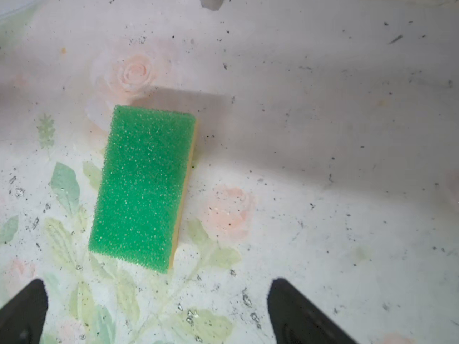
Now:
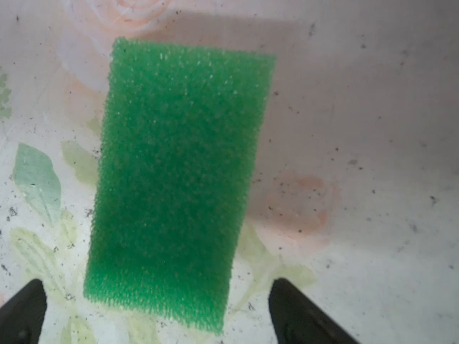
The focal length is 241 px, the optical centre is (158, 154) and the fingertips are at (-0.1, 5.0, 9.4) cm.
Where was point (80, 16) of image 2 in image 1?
[100, 88]
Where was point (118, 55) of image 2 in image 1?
[116, 113]
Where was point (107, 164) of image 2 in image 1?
[105, 174]
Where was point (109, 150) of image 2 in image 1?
[107, 163]
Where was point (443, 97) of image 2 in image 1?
[311, 141]
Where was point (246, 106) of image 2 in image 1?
[180, 142]
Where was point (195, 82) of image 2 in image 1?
[154, 129]
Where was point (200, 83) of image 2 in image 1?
[157, 129]
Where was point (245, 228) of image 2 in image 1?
[194, 222]
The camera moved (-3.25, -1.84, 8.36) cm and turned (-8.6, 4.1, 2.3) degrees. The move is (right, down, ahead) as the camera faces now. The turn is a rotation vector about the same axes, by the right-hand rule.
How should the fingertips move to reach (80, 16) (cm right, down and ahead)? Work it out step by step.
Same point in image 1: (100, 88)
Lens distortion: small
Corrected for the turn = (100, 88) rotated by (8.6, -4.1, -2.3) degrees = (74, 48)
Parallax in y = 48 - 16 = 32 px
Pixels from centre = 48 - 154 = -106 px
Depth = (focal length × move down - pixels from centre × move ahead) / parallax = (241 × (-1.84) - (-106) × 8.36) / 32 = (-443.44 - (-886.16)) / 32 = 442.72 / 32 = 13.8 cm
Right of the camera ≈ -4.4 cm
Down from the camera ≈ -7.5 cm
Offset = (right, down, depth) - fingertips = (-4.4, -7.5, 13.8) - (-0.1, 5.0, 9.4) = (-4.3, -12.5, 4.4) cm
Is that point where the fingertips would close? no
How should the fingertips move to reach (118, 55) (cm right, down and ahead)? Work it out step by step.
Same point in image 1: (116, 113)
Lens distortion: small
Corrected for the turn = (116, 113) rotated by (8.6, -4.1, -2.3) degrees = (94, 76)
Parallax in x = 94 - 118 = -24 px
Pixels from centre = 94 - 158 = -64 px
Depth = (focal length × move right - pixels from centre × move ahead) / parallax = (241 × (-3.25) - (-64) × 8.36) / (-24) = (-783.25 - (-535.04)) / (-24) = -248.21 / (-24) = 10.3 cm
Right of the camera ≈ -1.7 cm
Down from the camera ≈ -4.0 cm
Offset = (right, down, depth) - fingertips = (-1.7, -4.0, 10.3) - (-0.1, 5.0, 9.4) = (-1.6, -9.0, 0.9) cm
Is that point where the fingertips would close? no
